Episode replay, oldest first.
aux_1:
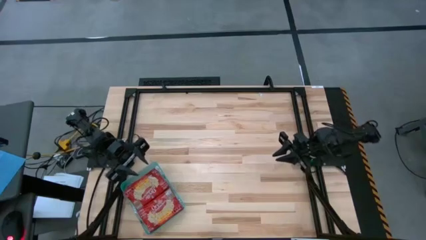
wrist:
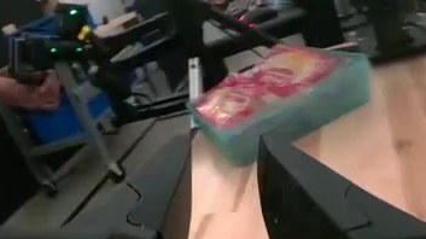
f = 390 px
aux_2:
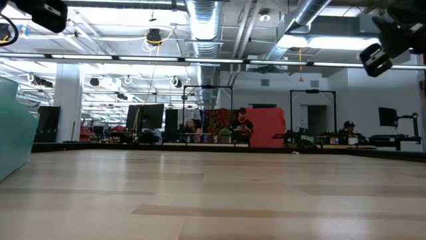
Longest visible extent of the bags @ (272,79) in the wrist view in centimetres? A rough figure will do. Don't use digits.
Twenty-six centimetres
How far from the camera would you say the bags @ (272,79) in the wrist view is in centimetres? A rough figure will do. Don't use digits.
Sixty-two centimetres
